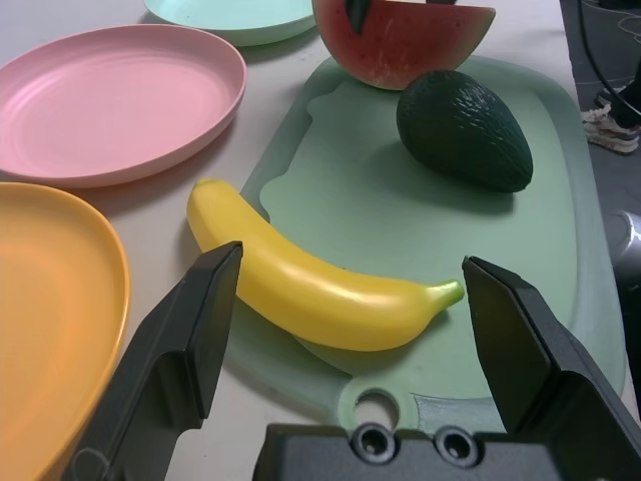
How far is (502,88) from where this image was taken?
33.1 centimetres

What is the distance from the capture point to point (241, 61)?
0.32m

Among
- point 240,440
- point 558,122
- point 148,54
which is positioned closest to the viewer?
point 240,440

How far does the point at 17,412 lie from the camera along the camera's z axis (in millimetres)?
176

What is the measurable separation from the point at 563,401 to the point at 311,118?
0.27 meters

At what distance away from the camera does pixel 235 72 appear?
0.32m

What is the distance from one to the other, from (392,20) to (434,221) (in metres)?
0.16

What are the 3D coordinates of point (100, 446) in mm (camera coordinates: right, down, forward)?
(-34, 32, 61)

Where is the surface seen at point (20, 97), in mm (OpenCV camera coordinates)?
(-241, -117, 315)

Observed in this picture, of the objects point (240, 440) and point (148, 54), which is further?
point (148, 54)

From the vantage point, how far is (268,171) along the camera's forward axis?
0.27 metres

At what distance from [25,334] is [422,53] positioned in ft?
1.02

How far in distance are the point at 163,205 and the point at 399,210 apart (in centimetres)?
15.1

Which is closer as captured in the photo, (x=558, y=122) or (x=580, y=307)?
(x=580, y=307)

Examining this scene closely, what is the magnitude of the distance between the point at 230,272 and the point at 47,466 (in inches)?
4.39

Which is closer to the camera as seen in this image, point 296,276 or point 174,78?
point 296,276

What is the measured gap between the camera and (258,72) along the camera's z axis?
35.7 cm

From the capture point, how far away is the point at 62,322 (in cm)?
20.2

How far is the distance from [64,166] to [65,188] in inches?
0.80

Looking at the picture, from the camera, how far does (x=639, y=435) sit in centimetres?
6.7

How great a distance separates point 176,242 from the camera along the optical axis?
238mm

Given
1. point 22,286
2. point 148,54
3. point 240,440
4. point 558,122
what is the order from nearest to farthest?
point 240,440
point 22,286
point 558,122
point 148,54

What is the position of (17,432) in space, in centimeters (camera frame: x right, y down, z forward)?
(-13.1, 8.2, 17.0)
